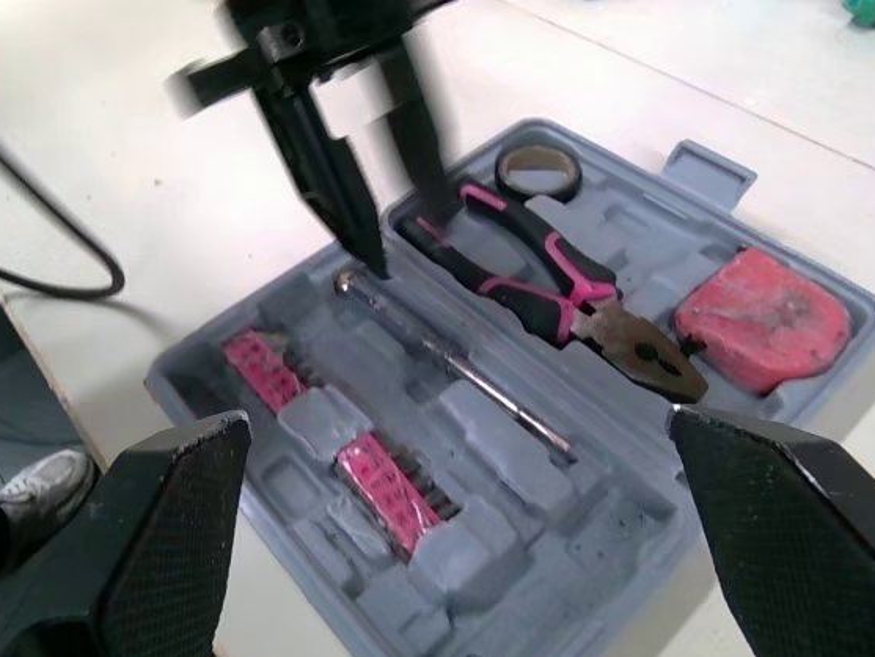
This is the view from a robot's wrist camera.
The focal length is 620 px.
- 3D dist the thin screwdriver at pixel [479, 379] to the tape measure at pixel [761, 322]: 0.116 metres
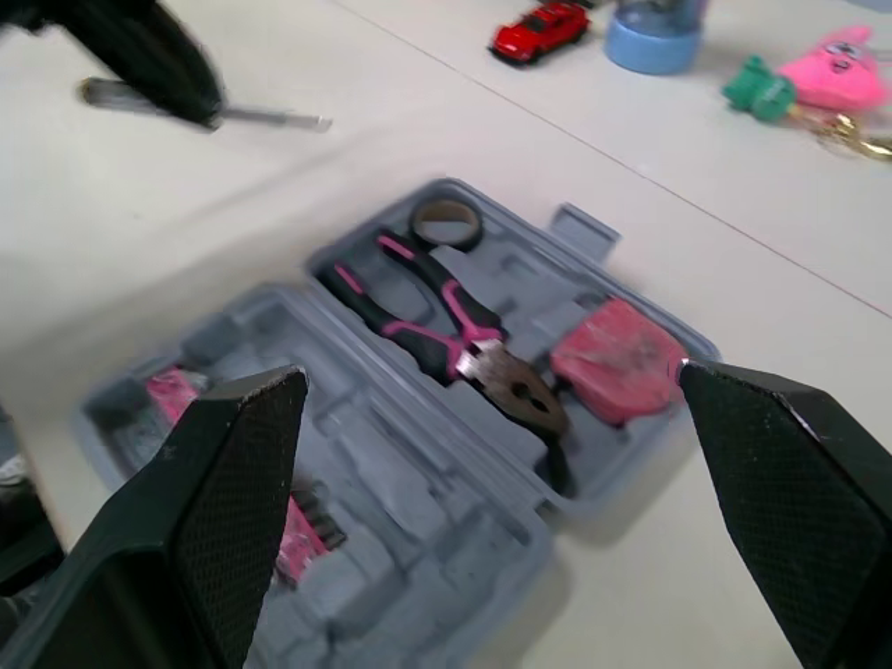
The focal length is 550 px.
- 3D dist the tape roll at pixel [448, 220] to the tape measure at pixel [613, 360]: 0.141 metres
